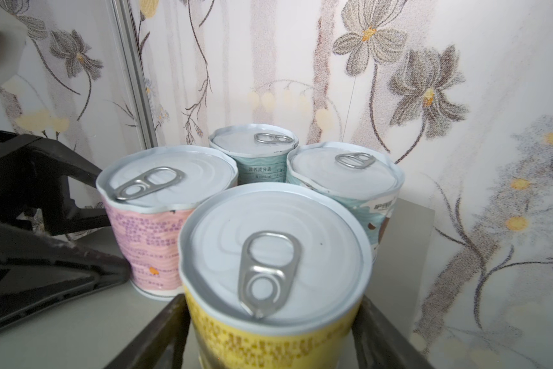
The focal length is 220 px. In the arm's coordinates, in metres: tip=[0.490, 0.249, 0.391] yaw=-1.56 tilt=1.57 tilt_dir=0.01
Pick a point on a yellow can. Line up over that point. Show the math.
Yellow can: at (274, 246)
Going straight down, the gripper lands at: (266, 307)
Offset right in the picture ~ 0.002 m
Offset up in the picture ~ 0.003 m
Picture right, in the arm's axes = (cos(yaw), sin(yaw)) = (cos(-1.56), sin(-1.56)) = (0.011, -1.000)
Picture up, in the arm's axes = (-sin(yaw), cos(yaw)) = (1.000, 0.011)
Move = offset right * picture right + offset up * picture up = 0.002 * (0.011, -1.000) + 0.003 * (1.000, 0.011) = (0.003, -0.002) m
Target = tip + move = (0.490, 0.249) + (0.003, -0.002) = (0.493, 0.247) m
Distance to move = sqrt(0.003**2 + (-0.002)**2) = 0.004 m
Lined up before the move (within 0.02 m)? 0.004 < 0.02, so yes
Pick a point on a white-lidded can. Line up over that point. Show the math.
White-lidded can: at (153, 186)
Going straight down, the gripper lands at: (266, 307)
Offset right in the picture ~ -0.062 m
Offset up in the picture ~ 0.041 m
Picture right, in the arm's axes = (cos(yaw), sin(yaw)) = (cos(-1.56), sin(-1.56)) = (0.011, -1.000)
Picture up, in the arm's axes = (-sin(yaw), cos(yaw)) = (1.000, 0.011)
Move = offset right * picture right + offset up * picture up = -0.062 * (0.011, -1.000) + 0.041 * (1.000, 0.011) = (0.040, 0.062) m
Target = tip + move = (0.490, 0.249) + (0.040, 0.062) = (0.530, 0.311) m
Distance to move = sqrt(0.040**2 + 0.062**2) = 0.074 m
Lined up before the move (within 0.02 m)? 0.074 >= 0.02, so no
